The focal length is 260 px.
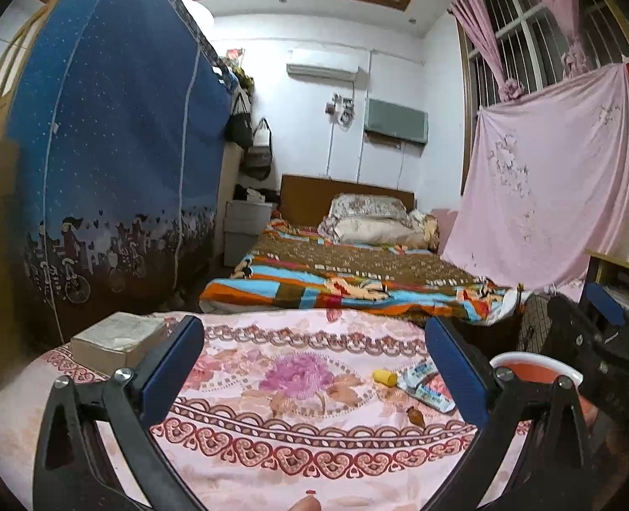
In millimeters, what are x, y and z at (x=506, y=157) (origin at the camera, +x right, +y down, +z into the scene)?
(1259, -622, 1252)

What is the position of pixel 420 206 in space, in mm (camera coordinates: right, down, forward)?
(1131, -519, 2562)

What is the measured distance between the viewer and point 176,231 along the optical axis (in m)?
1.159

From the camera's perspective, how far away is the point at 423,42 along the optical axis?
7.447ft

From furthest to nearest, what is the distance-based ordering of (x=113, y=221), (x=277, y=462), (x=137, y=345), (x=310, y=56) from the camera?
(x=310, y=56), (x=113, y=221), (x=137, y=345), (x=277, y=462)

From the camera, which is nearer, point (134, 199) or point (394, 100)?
point (134, 199)

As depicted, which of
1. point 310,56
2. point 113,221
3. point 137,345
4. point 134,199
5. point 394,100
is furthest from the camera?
point 394,100

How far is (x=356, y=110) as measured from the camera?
2.472m

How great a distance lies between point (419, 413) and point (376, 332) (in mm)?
154

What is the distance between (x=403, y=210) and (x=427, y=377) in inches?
84.82

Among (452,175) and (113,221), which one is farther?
(452,175)

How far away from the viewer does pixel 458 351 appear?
0.253 feet

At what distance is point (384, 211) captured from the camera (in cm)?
216.8

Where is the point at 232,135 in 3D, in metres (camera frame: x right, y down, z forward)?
(-0.637, -0.924, 1.775)

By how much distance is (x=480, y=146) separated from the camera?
4.995ft

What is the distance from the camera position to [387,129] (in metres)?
2.452

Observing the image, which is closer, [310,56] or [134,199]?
[134,199]

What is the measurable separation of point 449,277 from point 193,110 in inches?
64.79

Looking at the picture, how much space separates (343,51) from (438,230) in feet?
7.531

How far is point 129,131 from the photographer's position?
2.161 feet

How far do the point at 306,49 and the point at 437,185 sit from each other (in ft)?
6.999

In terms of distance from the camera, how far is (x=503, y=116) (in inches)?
48.39

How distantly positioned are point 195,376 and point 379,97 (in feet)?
9.977
